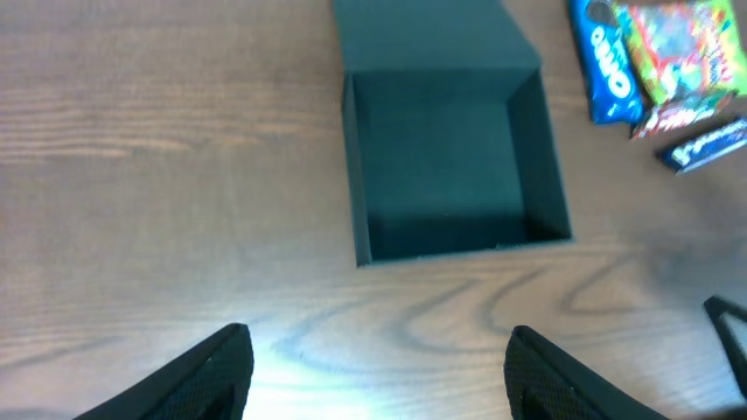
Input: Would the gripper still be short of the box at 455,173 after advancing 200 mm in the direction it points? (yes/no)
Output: Yes.
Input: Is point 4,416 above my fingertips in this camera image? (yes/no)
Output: No.
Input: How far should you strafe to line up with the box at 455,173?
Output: 9.1 cm to the right.
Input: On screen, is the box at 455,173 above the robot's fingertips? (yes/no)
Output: Yes.
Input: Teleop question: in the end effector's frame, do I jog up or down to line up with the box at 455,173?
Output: Down.
